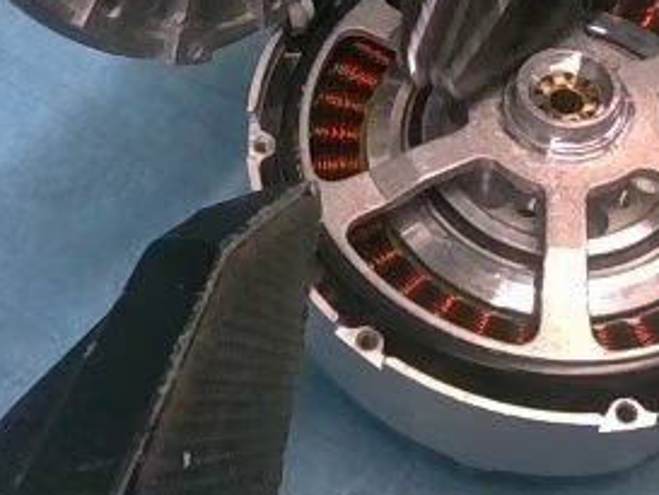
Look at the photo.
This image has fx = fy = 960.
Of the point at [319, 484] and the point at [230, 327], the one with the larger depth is the point at [319, 484].
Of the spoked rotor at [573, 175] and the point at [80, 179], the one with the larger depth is the point at [80, 179].
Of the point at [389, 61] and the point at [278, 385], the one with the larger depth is the point at [389, 61].
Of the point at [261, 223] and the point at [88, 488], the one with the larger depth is the point at [261, 223].
